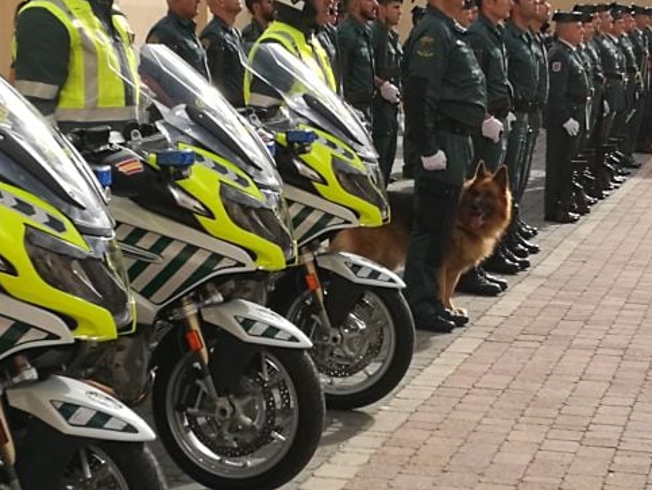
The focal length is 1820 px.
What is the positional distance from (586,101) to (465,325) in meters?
6.76

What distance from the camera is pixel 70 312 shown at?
4.92m

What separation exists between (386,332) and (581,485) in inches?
54.1

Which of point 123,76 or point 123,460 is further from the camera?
point 123,76

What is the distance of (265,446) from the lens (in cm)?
652

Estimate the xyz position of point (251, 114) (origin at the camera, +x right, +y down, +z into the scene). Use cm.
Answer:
(-32, -56, 782)

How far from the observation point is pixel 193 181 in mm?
6384

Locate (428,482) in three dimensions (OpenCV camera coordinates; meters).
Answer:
(0.39, 0.90, 6.92)

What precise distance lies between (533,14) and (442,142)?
3906 mm

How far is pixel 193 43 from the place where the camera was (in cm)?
1323

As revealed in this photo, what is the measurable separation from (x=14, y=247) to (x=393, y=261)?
5626 millimetres

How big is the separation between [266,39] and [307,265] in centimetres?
122

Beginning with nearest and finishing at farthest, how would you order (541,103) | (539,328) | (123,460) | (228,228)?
(123,460)
(228,228)
(539,328)
(541,103)

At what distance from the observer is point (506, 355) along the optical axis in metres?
9.72

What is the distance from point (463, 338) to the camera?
10.3 metres

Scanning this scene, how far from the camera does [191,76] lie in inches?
268

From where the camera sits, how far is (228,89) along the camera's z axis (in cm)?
1510

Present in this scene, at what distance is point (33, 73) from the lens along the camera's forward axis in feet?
22.8

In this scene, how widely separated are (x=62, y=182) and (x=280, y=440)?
1.75 meters

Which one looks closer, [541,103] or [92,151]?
[92,151]

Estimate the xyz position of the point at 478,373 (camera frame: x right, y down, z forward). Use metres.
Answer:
(0.77, 0.65, 9.20)

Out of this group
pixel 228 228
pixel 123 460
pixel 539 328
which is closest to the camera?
pixel 123 460

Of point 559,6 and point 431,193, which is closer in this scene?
point 431,193
